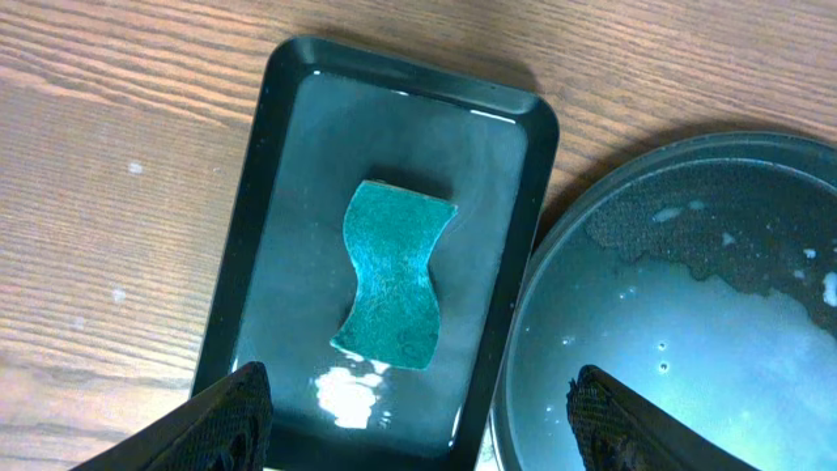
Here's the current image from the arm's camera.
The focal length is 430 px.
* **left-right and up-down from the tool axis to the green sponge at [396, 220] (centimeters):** left by 2; down by 4
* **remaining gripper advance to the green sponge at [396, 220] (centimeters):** 18
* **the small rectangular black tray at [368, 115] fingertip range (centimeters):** 24
